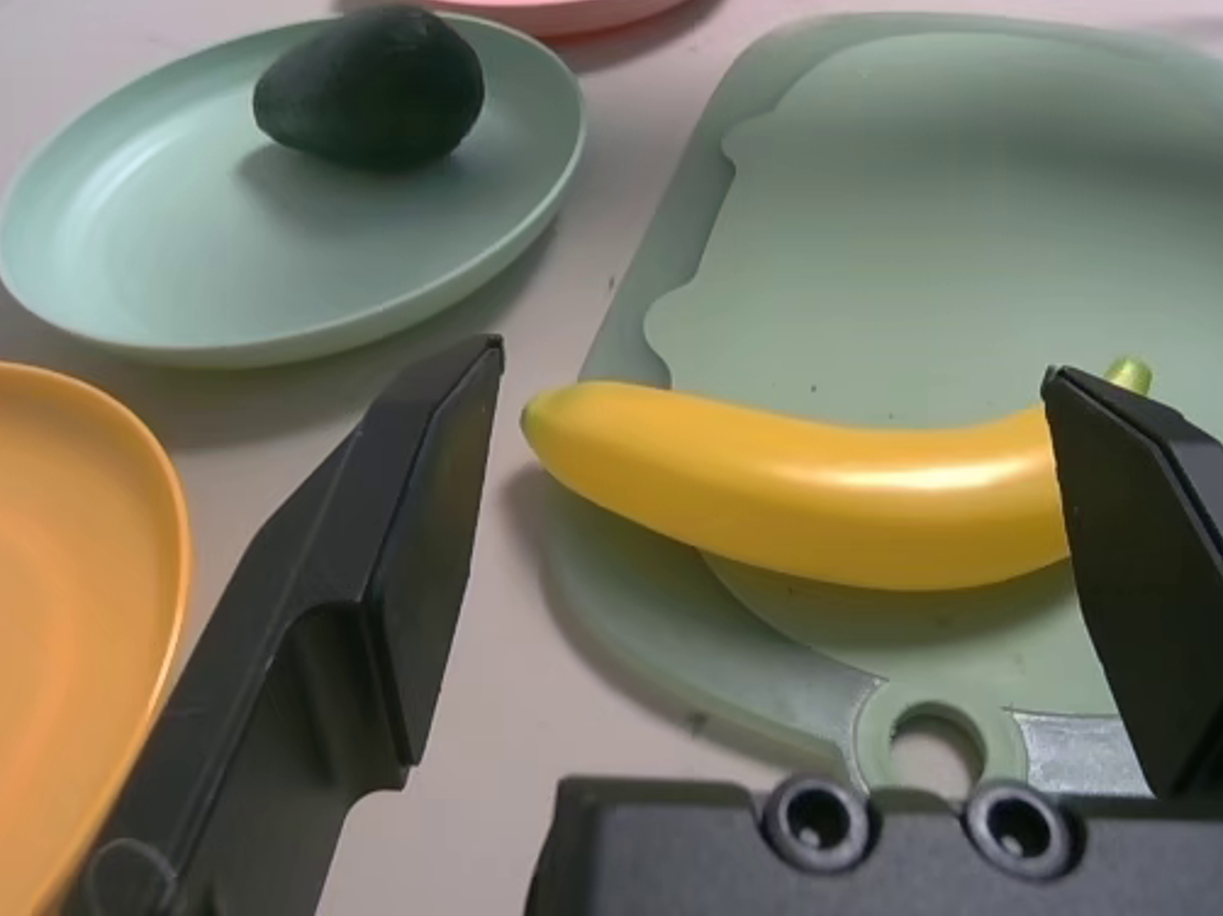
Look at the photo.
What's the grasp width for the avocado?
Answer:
Around 0.053 meters across.
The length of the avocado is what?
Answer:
0.079 meters or so.
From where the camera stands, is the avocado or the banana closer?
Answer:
The banana sits closer.
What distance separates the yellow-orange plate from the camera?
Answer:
It's roughly 0.248 meters from the lens.
